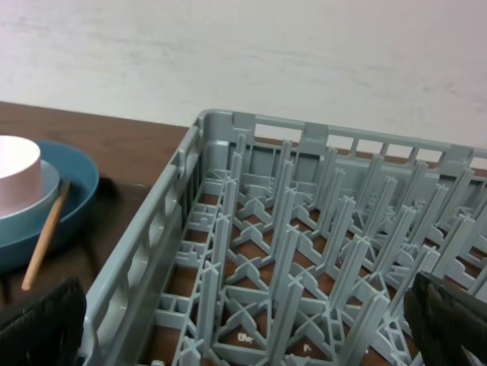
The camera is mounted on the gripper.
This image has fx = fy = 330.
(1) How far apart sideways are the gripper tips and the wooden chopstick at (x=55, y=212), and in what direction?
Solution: Taken left-right from the claw, the wooden chopstick at (x=55, y=212) is located 0.16 m to the left.
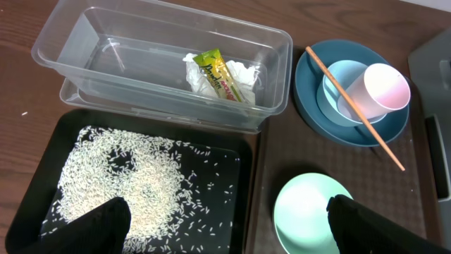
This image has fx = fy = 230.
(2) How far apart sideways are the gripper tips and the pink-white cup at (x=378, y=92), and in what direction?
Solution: Taken left-right from the claw, the pink-white cup at (x=378, y=92) is located 0.24 m to the right.
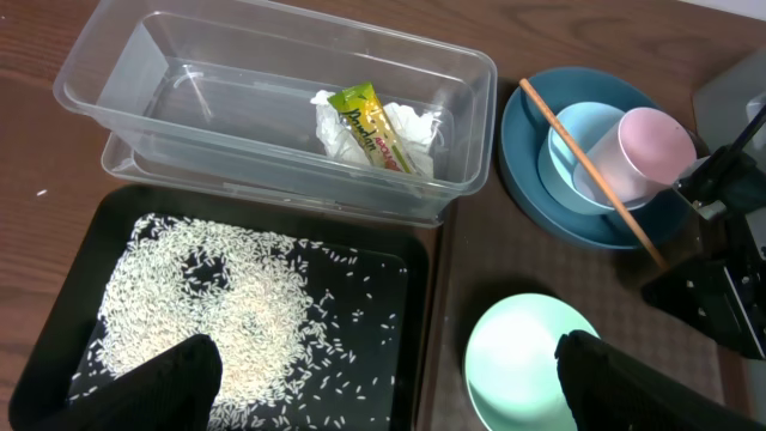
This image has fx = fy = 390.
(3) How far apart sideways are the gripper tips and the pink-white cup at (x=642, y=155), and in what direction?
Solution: Taken left-right from the claw, the pink-white cup at (x=642, y=155) is located 0.22 m to the right.
